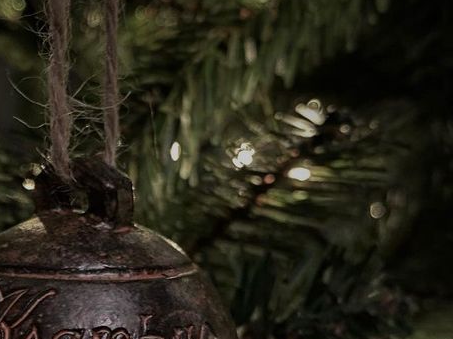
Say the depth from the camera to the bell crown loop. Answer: About 23.6cm.
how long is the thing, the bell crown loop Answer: Roughly 1.8cm.
